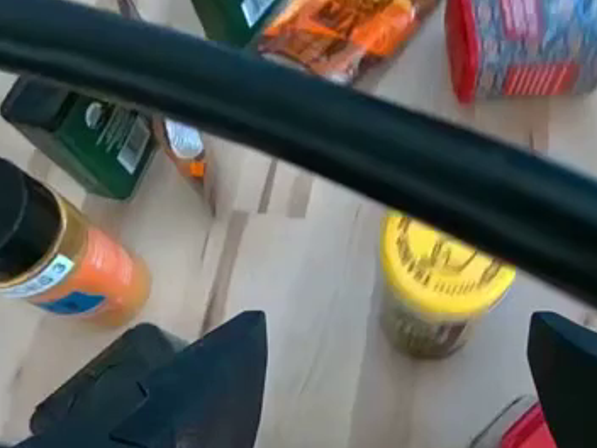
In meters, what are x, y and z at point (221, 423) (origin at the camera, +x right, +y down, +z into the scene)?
(-0.011, 0.029, 0.079)

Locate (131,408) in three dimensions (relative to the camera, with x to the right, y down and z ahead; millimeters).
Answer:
(-20, 22, 68)

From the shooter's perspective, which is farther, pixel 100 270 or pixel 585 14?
pixel 585 14

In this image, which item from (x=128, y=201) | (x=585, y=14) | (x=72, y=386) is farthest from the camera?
(x=128, y=201)

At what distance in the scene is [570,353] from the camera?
0.274ft

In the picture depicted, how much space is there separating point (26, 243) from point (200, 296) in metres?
0.107

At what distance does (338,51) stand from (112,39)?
0.287 metres

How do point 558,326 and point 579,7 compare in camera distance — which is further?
point 579,7

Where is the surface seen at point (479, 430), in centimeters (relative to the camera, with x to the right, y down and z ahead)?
(8.8, 10.0, 25.6)

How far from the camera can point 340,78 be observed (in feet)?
1.052

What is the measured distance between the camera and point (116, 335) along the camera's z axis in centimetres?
30.2

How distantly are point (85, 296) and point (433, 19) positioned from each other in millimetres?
264

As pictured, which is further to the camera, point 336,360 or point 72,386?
point 336,360

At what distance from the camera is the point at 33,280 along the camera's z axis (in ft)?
0.750

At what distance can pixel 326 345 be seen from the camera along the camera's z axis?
11.15 inches

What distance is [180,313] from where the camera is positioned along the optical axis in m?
0.301

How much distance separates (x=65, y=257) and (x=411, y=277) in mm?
145

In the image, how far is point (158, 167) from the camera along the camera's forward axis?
0.339 m

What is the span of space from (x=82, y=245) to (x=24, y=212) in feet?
0.121

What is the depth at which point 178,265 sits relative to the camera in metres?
0.312

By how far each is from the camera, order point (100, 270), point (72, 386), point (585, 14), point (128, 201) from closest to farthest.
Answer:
point (72, 386), point (100, 270), point (585, 14), point (128, 201)

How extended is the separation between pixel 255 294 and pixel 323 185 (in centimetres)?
7.3

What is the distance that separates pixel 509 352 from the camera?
0.267m
